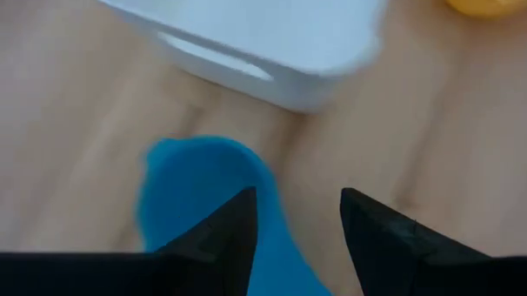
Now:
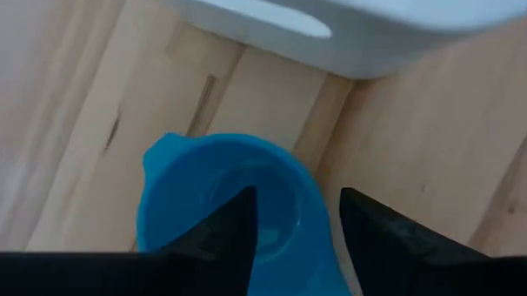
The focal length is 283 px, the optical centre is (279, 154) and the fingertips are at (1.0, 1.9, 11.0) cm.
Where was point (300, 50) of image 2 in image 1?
[259, 90]
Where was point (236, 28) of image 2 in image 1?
[215, 74]
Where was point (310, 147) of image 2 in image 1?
[268, 158]
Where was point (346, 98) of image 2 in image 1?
[292, 125]
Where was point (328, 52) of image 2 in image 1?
[275, 91]
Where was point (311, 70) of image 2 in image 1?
[268, 105]
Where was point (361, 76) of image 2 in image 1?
[300, 108]
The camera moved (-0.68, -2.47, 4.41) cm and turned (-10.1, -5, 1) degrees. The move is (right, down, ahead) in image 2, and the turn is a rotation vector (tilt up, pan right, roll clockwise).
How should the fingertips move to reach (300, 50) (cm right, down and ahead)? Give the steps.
In image 1: (259, 90)
Lens distortion: small
Corrected for the turn = (259, 90) rotated by (10.1, 5, -1) degrees = (282, 35)
Shift in x = 282 - 300 = -18 px
Pixels from centre = 282 - 279 = 3 px
Depth = (focal length * move right - pixels from centre * move ahead) / shift = (283 * (-0.68) - 3 * 4.41) / (-18) = (-192.44 - 13.23) / (-18) = -205.67 / (-18) = 11.4 cm
Right of the camera = (x - centre x) * depth / focal length = (300 - 279) * 11.4 / 283 = 0.8 cm
Down from the camera = (y - centre y) * depth / focal length = (50 - 154) * 11.4 / 283 = -4.2 cm
Offset = (right, down, depth) - fingertips = (0.8, -4.2, 11.4) - (1.0, 1.9, 11.0) = (-0.2, -6.1, 0.4) cm
Would the fingertips close on that exact spot? no
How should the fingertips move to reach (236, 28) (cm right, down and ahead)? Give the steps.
In image 1: (215, 74)
Lens distortion: small
Corrected for the turn = (215, 74) rotated by (10.1, 5, -1) degrees = (235, 20)
Shift in y = 20 - 28 = -8 px, too small to triangulate
Depth: about 11.7 cm
Right of the camera = (x - centre x) * depth / focal length = (236 - 279) * 11.7 / 283 = -1.8 cm
Down from the camera = (y - centre y) * depth / focal length = (28 - 154) * 11.7 / 283 = -5.2 cm
Offset = (right, down, depth) - fingertips = (-1.8, -5.2, 11.7) - (1.0, 1.9, 11.0) = (-2.8, -7.1, 0.7) cm
Would the fingertips close on that exact spot? no
